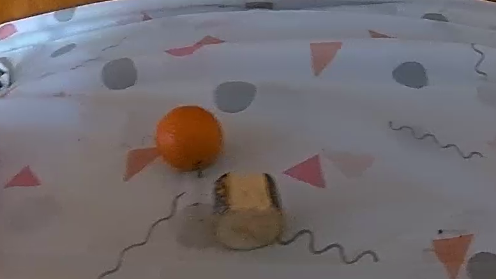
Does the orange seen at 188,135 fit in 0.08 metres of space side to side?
yes
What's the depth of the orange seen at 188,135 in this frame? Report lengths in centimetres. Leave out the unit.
21.5
